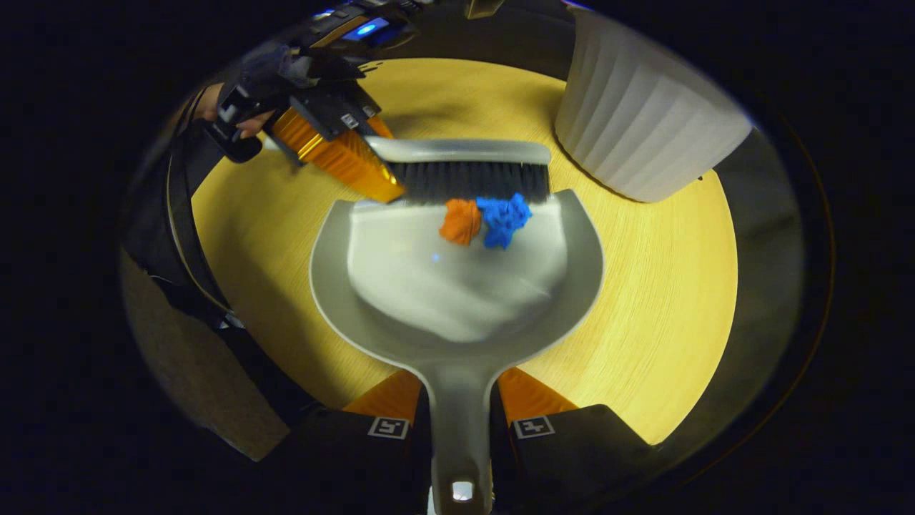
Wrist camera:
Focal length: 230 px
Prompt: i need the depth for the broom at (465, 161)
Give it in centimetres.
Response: 16.7 cm

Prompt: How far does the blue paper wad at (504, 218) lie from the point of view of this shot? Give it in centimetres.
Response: 18.0 cm

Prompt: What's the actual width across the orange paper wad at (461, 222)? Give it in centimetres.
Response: 3.0 cm

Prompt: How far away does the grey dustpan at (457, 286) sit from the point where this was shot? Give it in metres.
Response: 0.176 m

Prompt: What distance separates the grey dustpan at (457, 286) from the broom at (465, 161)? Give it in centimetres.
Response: 11.4 cm

